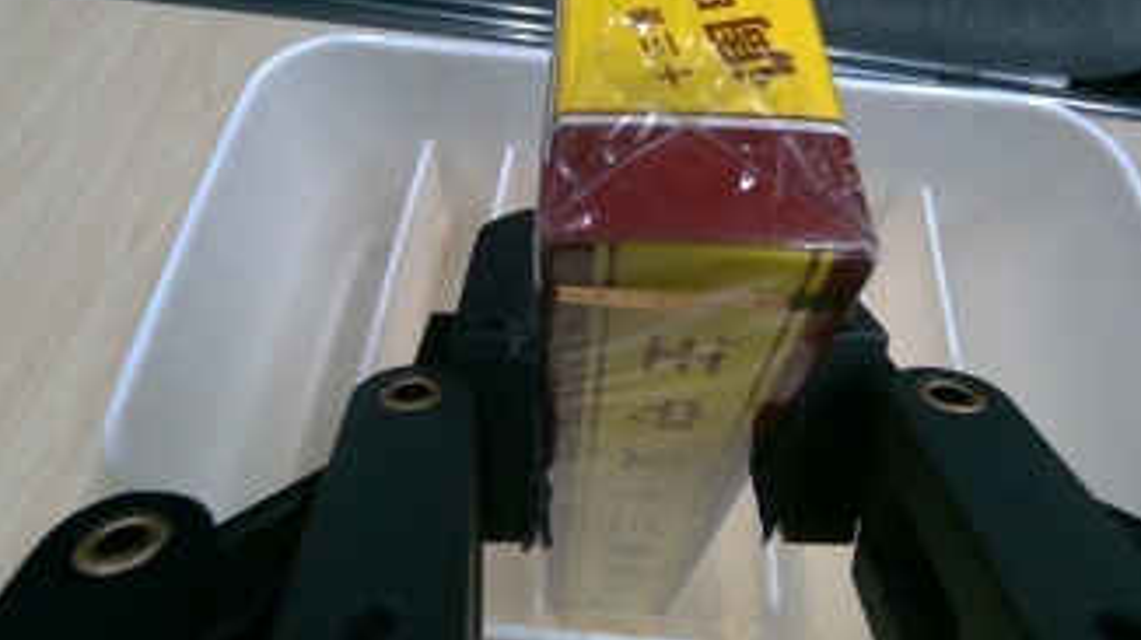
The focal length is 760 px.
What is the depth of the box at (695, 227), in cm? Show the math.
Physical span: about 2.4 cm
Endpoints: (537, 227), (873, 227)
Span in pixels = 873 - 537 = 336 px
Distance = focal length * physical span / span in pixels = 760 * 2.4 / 336 = 5.4 cm
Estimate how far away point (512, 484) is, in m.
0.082
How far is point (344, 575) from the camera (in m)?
0.051
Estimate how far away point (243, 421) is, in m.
0.202
